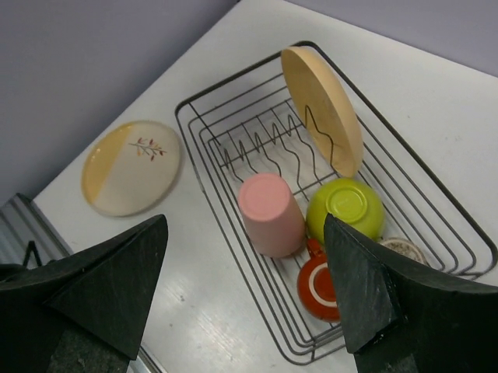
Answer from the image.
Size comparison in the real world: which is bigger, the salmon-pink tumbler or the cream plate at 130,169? cream plate
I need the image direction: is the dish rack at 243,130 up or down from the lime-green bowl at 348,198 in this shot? up
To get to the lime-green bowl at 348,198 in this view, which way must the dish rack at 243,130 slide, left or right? right
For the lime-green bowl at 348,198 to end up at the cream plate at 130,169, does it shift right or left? left
